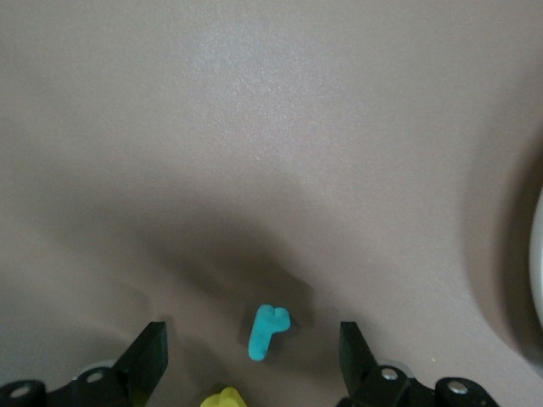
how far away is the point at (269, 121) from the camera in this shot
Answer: Approx. 15.3 cm.
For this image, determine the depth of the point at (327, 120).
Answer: Approx. 15.4 cm.
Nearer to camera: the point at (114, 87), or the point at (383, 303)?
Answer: The point at (114, 87).
